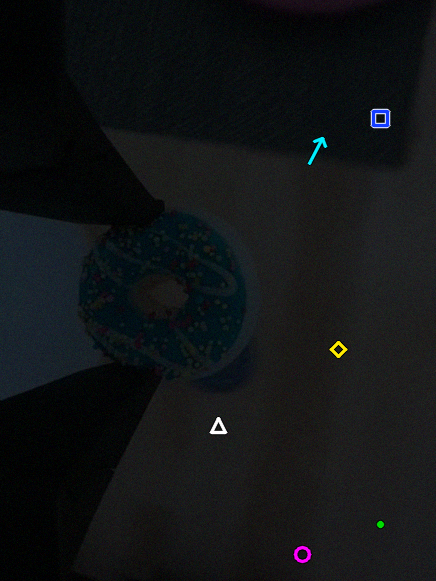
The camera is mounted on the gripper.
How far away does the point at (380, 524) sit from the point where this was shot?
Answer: 247 millimetres.
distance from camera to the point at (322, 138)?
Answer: 246 millimetres.
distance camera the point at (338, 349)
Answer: 249 millimetres.
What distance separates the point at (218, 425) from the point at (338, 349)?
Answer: 91 millimetres.
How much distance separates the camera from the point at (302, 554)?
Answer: 255 millimetres.
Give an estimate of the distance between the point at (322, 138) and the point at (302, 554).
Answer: 261 millimetres.
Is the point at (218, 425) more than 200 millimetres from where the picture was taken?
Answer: Yes.
